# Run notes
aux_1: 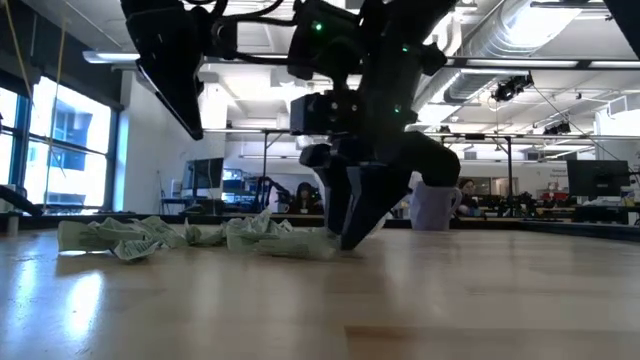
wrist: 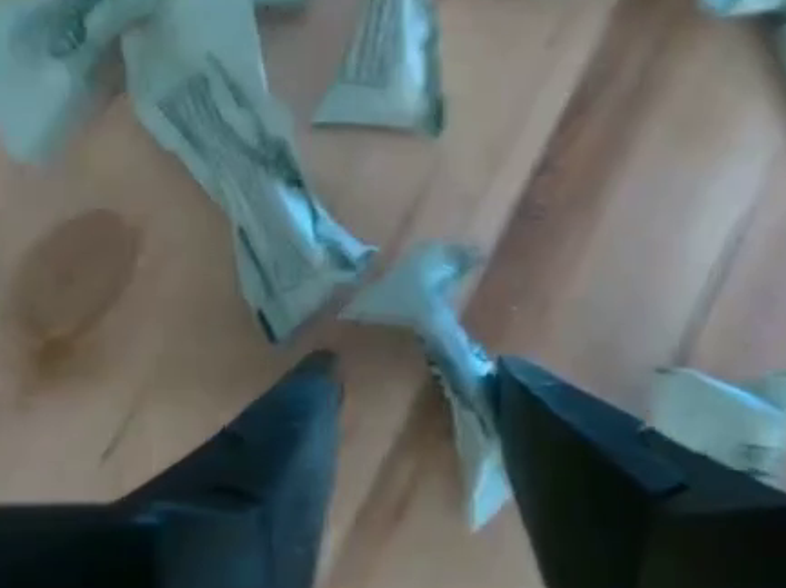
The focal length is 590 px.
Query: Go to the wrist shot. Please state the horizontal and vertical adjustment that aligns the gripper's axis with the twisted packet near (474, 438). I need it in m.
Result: Go 0.009m to the right and 0.008m down.
